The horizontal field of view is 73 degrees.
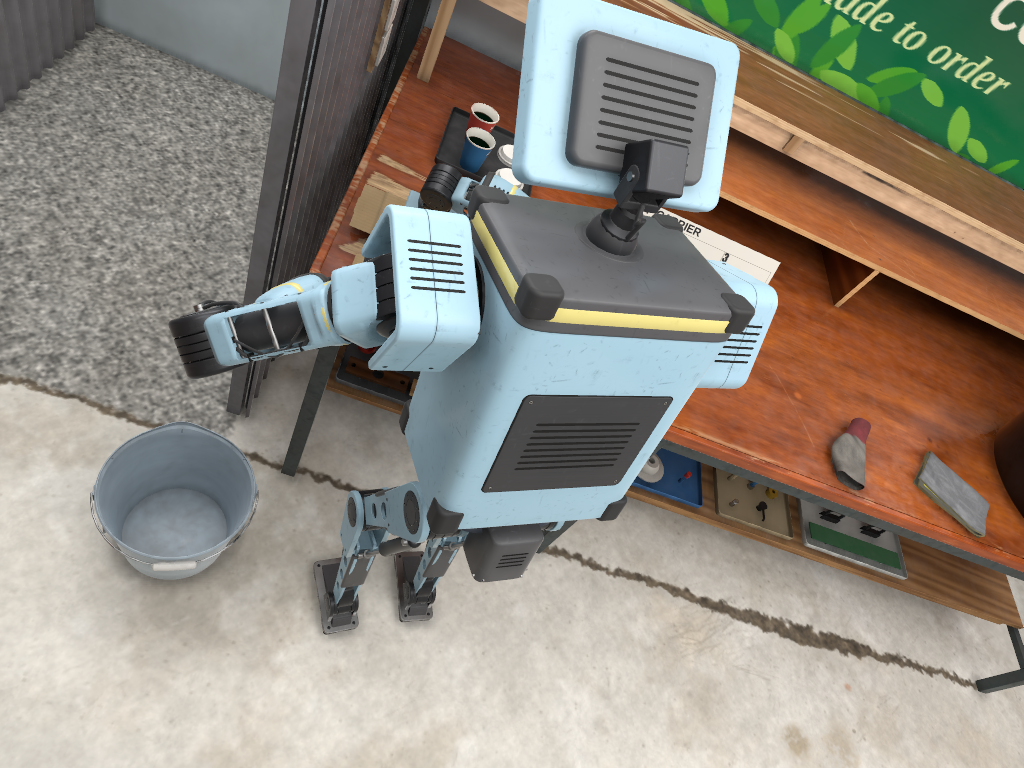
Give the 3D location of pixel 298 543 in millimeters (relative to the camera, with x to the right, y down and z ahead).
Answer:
(-591, 441, 1926)

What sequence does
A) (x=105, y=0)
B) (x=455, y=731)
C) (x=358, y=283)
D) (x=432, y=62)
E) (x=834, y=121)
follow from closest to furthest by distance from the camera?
(x=358, y=283), (x=455, y=731), (x=432, y=62), (x=834, y=121), (x=105, y=0)

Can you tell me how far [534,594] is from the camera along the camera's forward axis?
6.963 ft

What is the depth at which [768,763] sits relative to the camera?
2.118 metres

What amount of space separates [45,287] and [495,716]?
178.6 centimetres

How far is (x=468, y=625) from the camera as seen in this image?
198.8cm

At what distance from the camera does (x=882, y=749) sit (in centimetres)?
230.9

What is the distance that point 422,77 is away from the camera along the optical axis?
78.80 inches

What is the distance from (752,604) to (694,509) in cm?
46.6

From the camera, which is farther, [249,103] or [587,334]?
[249,103]

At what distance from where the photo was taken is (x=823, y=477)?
68.55 inches

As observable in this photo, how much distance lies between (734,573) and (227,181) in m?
2.318

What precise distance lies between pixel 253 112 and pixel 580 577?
2.207m

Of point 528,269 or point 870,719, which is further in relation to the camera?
point 870,719

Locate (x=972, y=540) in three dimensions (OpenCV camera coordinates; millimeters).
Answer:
(1215, 413, 1836)

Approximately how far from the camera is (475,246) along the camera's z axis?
0.923 metres

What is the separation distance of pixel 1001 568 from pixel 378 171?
197.7 centimetres

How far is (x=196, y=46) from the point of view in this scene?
2760mm

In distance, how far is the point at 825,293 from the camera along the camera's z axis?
2.243m

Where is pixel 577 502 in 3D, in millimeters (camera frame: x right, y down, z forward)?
(105, 191, 1120)

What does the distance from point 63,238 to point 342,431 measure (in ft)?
3.448

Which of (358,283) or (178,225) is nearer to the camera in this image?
(358,283)

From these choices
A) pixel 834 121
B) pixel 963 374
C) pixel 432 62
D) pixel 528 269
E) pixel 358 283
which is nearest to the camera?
pixel 528 269
